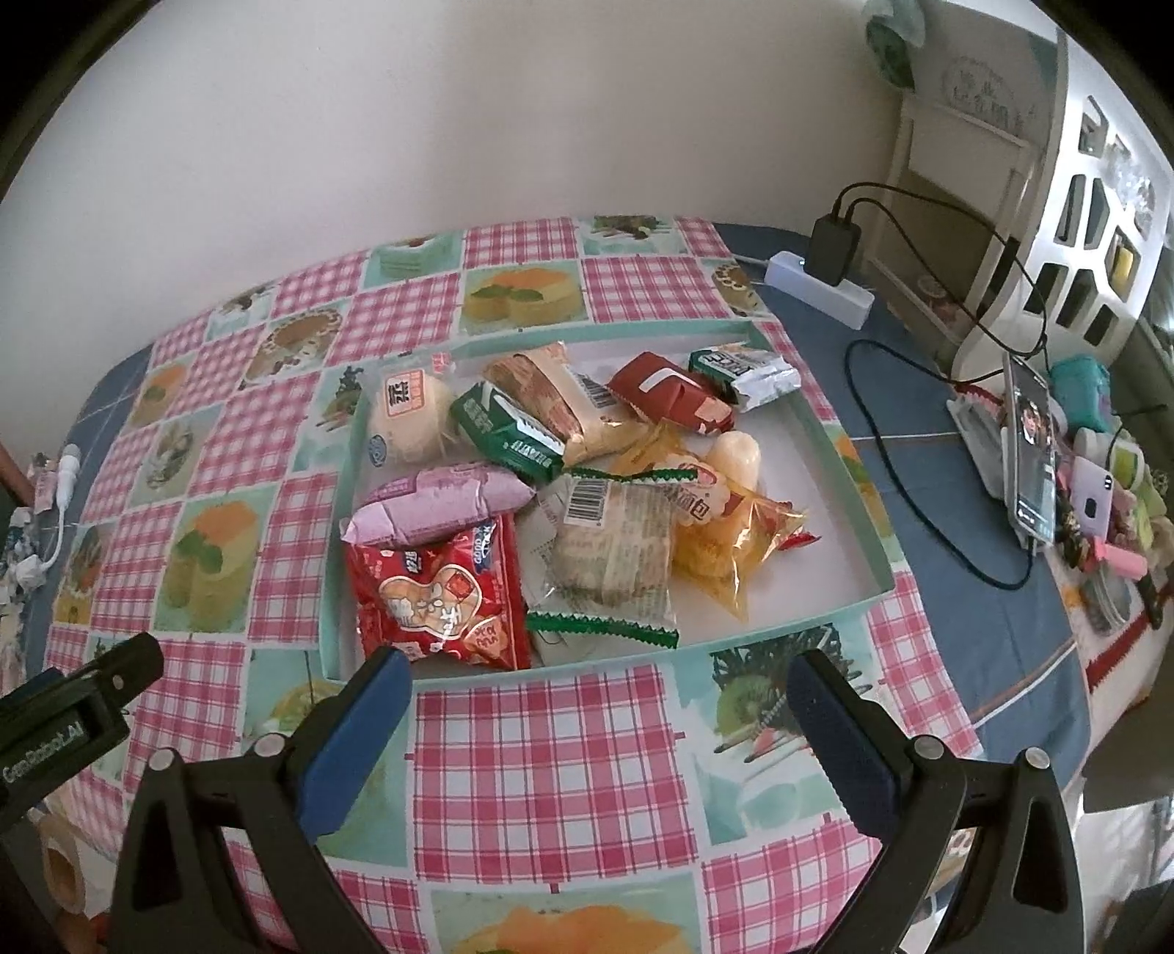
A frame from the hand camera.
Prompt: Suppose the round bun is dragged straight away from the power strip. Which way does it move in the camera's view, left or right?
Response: Left.

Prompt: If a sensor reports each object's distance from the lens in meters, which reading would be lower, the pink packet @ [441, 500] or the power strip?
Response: The pink packet.

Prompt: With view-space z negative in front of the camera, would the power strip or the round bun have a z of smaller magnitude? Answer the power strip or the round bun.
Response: The round bun.

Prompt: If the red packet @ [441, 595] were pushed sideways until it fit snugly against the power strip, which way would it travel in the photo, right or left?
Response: Right.

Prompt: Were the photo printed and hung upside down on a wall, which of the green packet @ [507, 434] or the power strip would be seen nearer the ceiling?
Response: The green packet.

